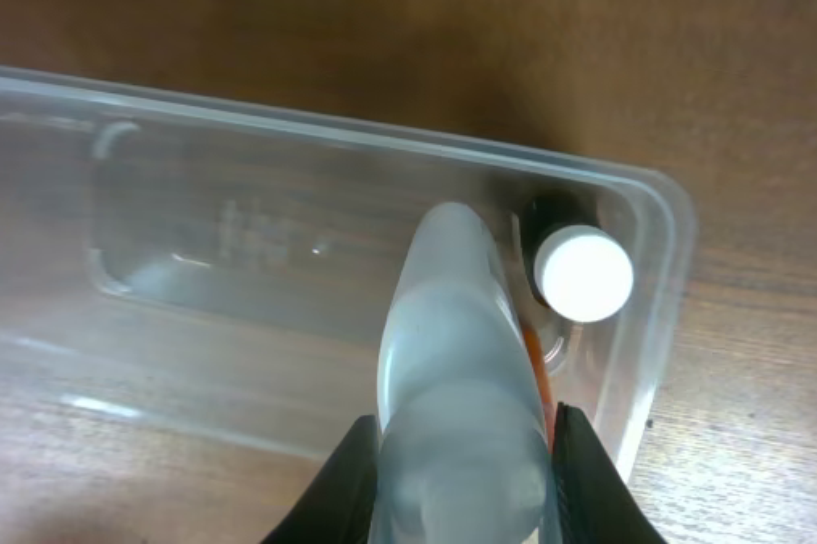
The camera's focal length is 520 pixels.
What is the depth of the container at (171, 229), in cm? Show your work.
True size ≈ 20.6 cm
Edge pixels: (263, 448), (315, 114)
Size in pixels = sqrt((315 - 263)^2 + (448 - 114)^2) = 338 px
Depth = focal length * true size / size in pixels = 520 * 20.6 / 338 = 31.7 cm
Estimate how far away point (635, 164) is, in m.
0.270
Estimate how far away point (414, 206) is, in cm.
28.7
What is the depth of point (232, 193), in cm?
29.9
